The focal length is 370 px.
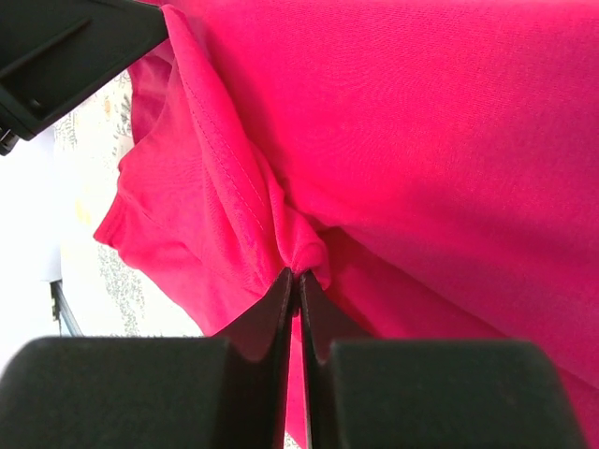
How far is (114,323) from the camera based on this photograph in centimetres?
45.7

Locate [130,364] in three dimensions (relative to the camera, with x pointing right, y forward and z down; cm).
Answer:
(-1.5, 3.2, 1.2)

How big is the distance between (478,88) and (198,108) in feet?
0.393

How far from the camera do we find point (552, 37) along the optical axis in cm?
10.0

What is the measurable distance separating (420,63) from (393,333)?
0.102 m

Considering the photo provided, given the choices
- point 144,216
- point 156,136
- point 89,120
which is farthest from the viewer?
point 89,120

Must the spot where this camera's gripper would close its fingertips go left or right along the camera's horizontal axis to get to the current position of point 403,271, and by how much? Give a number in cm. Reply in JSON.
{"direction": "right", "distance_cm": 4.1}

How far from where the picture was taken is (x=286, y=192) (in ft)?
0.547

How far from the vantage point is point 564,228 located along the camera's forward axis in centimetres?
10.3

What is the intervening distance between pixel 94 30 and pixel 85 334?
55.4cm

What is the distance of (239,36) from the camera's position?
0.182 meters

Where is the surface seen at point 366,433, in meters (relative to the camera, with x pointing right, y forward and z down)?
(0.005, 0.029, 0.016)

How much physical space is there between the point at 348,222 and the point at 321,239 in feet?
0.043

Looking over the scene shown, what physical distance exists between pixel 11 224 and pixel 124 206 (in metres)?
0.441

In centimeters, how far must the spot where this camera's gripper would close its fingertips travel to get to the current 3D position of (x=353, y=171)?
4.8

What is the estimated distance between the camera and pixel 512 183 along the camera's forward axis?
0.110m

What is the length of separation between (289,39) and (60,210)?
0.569 metres

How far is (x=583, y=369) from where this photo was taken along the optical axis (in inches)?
4.13

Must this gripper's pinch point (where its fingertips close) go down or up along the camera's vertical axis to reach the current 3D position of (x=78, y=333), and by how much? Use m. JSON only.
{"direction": "down", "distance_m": 0.162}

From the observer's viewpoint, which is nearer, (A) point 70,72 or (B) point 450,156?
(B) point 450,156

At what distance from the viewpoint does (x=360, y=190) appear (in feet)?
0.486

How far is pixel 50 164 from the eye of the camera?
593 mm

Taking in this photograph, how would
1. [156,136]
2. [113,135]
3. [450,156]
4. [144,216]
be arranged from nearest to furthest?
[450,156], [156,136], [144,216], [113,135]

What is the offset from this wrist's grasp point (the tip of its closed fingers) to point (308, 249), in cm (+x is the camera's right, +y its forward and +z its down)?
(0.5, -0.5, -1.1)

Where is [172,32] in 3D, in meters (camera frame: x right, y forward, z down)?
(-0.062, 0.177, -0.095)

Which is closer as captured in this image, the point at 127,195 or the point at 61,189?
the point at 127,195

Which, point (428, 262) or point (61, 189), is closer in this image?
point (428, 262)
